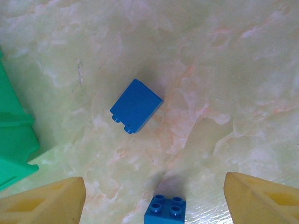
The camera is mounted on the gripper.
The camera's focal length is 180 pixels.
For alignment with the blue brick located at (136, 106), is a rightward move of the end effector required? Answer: no
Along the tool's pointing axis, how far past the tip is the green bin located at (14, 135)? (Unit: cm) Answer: 8.0
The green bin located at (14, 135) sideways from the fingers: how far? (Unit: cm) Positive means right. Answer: -13.4
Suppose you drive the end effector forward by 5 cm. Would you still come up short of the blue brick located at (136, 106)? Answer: yes
